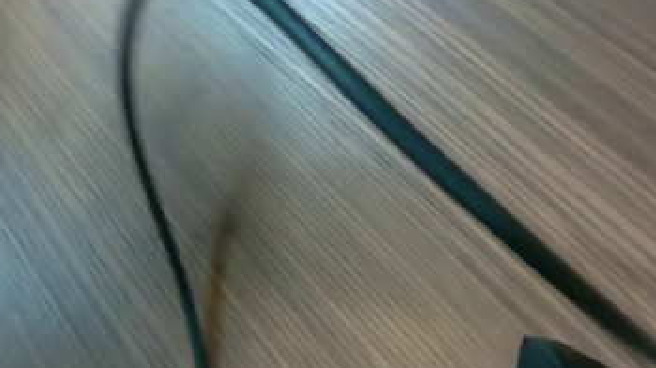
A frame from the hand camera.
How far would I have to move to get from the spot at [390, 288] to the spot at [2, 213] in a straight line?
1. 32 cm
2. 15 cm
-> 2
Camera-to-spot at [435, 74] range?
1. 14 cm
2. 20 cm
3. 7 cm
4. 10 cm
-> 2
what depth is the spot at [544, 291] at
1. 10 cm
2. 18 cm
3. 64 cm
4. 34 cm
-> 2
Would you say the spot at [468, 216] or the spot at [2, 213] is farther from the camera?
1. the spot at [2, 213]
2. the spot at [468, 216]
-> 1
Is the spot at [624, 352] less than 30 cm out from the lens?
1. Yes
2. No
-> 1
How far does the spot at [260, 312] lie from the point of view of this shot?
1. 20 cm
2. 13 cm
-> 1
From where this photo was taken, how far away is the spot at [390, 288]?
1. 37 cm
2. 19 cm
-> 2
